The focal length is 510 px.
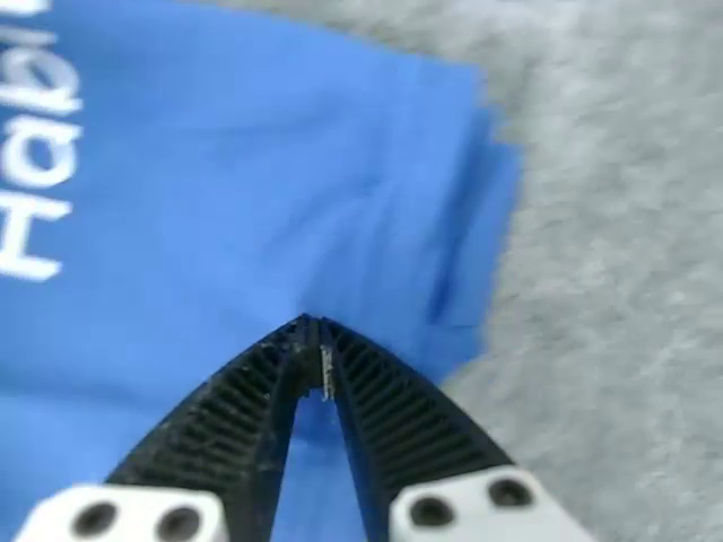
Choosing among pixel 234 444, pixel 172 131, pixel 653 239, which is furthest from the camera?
pixel 653 239

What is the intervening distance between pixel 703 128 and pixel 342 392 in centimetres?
11.4

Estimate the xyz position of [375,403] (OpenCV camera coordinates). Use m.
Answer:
(0.004, 0.027, 0.100)

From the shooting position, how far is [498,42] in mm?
126

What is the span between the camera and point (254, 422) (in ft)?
0.31

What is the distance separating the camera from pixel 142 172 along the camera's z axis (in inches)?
4.71

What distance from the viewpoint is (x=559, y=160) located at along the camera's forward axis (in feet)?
0.44

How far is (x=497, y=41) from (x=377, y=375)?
85 mm

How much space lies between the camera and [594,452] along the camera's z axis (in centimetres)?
15.5

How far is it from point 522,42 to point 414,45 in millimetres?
27

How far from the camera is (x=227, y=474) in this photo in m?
0.08

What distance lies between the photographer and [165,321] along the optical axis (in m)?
0.13

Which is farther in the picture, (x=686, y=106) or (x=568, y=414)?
(x=568, y=414)

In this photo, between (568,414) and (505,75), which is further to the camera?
(568,414)

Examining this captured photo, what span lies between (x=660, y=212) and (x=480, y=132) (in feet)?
0.18

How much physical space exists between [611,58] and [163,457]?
0.13 m

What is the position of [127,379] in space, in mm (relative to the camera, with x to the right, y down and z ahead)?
(-58, 30, 132)

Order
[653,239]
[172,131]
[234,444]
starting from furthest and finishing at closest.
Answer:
1. [653,239]
2. [172,131]
3. [234,444]

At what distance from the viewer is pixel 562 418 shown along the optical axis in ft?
0.50

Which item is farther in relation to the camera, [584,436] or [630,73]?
[584,436]

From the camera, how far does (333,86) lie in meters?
0.12

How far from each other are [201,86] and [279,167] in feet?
0.08

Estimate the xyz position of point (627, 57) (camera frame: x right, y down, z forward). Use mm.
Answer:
(67, -51, 127)
